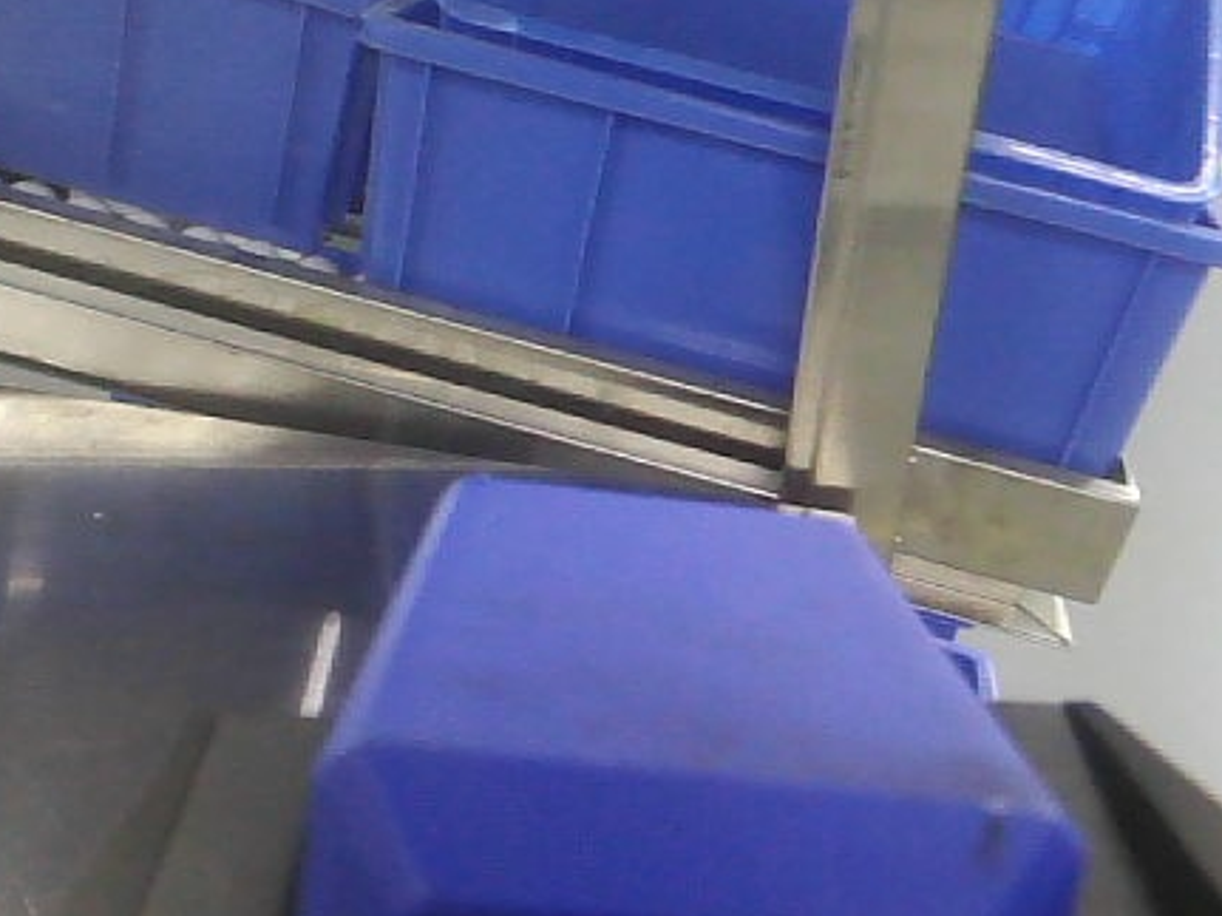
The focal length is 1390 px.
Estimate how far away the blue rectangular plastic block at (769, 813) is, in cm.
7.6
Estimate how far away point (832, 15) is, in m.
0.956
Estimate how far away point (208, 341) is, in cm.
73.9
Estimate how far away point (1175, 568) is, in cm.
214.2
